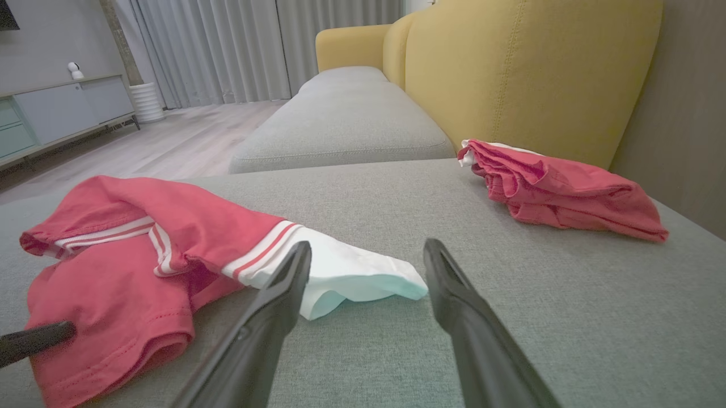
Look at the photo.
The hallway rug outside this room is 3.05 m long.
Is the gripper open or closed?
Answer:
It is open.
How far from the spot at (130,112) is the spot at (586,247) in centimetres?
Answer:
My estimate is 357.5 centimetres.
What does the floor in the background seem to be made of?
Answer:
The floor seems to be made of pale wood or wood-look planks.
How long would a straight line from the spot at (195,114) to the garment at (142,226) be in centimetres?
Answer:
It comes to 359.7 centimetres.
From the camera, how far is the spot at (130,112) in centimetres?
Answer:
The depth is 260.2 centimetres.
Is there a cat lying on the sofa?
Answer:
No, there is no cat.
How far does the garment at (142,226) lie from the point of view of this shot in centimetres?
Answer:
Close to 23.7 centimetres.
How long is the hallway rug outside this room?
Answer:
The hallway rug is 3.05 m long.
